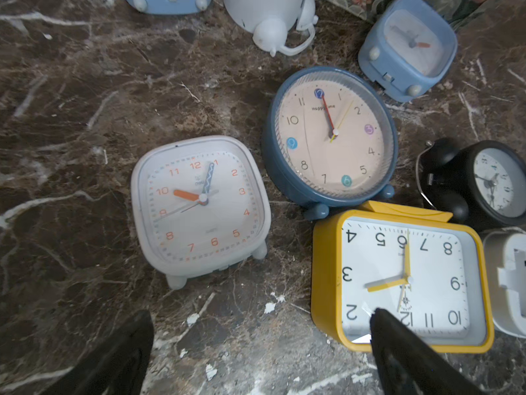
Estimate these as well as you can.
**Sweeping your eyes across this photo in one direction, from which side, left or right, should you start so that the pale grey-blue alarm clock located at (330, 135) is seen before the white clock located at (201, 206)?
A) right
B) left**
A

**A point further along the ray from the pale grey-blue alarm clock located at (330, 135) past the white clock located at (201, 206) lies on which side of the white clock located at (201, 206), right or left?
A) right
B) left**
B

